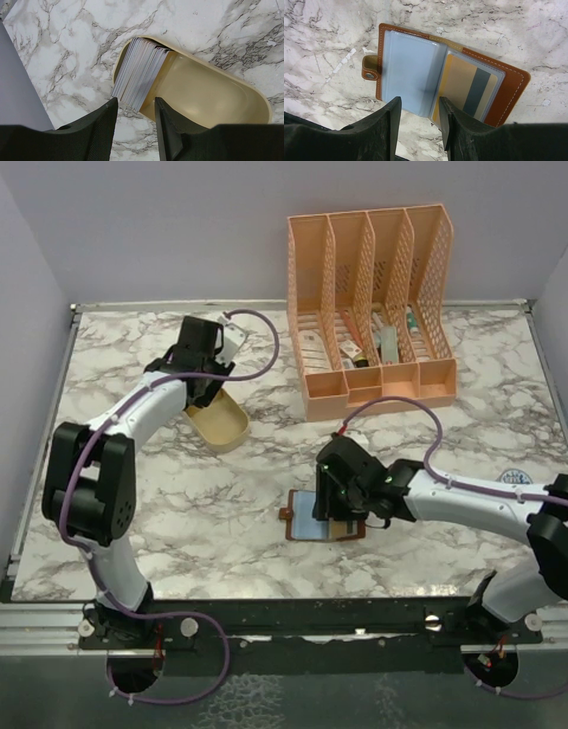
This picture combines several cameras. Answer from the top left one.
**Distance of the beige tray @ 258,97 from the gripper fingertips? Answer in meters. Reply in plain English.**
The straight-line distance between the gripper tips and the beige tray @ 258,97 is 0.134 m.

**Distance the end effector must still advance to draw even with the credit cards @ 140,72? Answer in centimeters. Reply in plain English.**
For the fingertips to be even with the credit cards @ 140,72, the arm must advance 3.8 cm.

